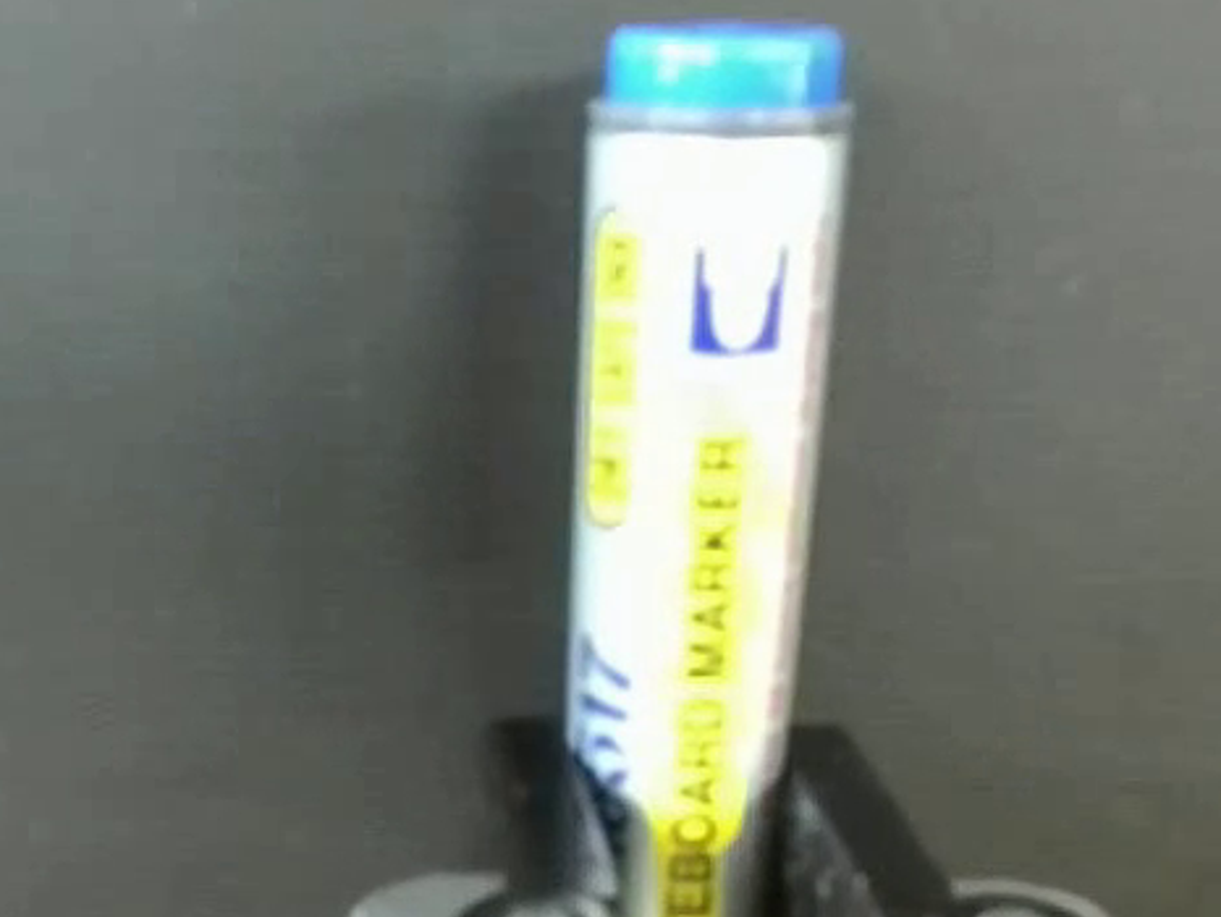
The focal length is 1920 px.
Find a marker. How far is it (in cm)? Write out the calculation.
Pixel: (708, 543)
Endpoints: (571, 551), (804, 562)
Span in the image = √((804 − 571)² + (562 − 551)²) = 233 px
True span ≈ 1.8 cm
Distance from the camera = focal length × true span ÷ span in the image = 1920 × 1.8 ÷ 233 = 14.8 cm
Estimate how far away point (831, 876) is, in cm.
14.7
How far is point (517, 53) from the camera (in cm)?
16.3
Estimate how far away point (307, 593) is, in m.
0.18
